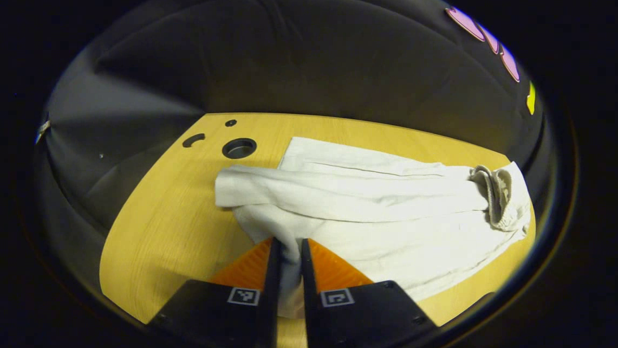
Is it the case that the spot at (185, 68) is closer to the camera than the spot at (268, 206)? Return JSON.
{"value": false}
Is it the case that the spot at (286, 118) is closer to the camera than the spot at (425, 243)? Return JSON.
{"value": false}
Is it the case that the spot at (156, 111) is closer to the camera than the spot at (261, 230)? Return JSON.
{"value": false}
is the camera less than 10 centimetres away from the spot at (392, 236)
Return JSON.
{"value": false}
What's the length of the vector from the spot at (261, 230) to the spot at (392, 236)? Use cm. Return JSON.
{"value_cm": 13.7}
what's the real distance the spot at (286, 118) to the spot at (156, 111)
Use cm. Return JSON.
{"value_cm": 29.2}
